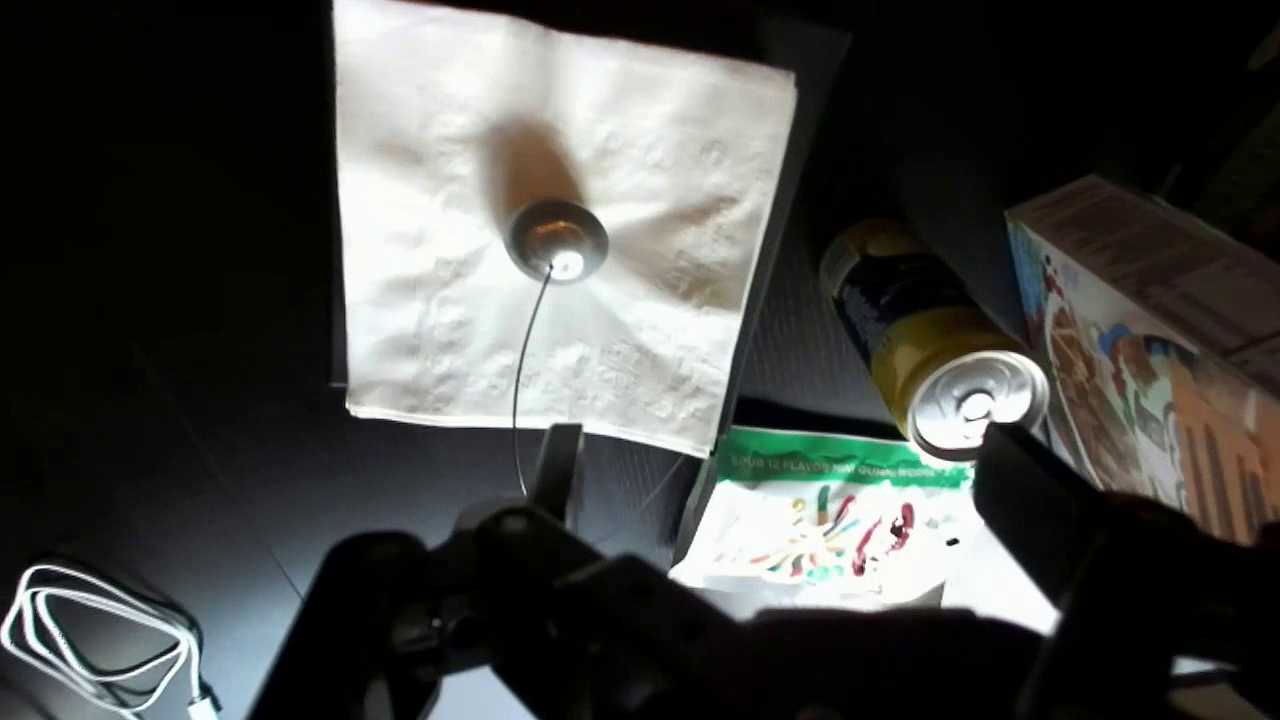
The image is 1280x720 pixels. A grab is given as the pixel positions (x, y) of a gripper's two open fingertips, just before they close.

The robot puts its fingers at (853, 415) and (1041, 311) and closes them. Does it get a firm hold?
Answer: Yes

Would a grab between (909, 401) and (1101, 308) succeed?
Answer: No

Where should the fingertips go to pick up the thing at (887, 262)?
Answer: [[862, 413], [1027, 306]]

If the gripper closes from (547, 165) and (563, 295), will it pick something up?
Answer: Yes

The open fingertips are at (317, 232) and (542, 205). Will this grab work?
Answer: No

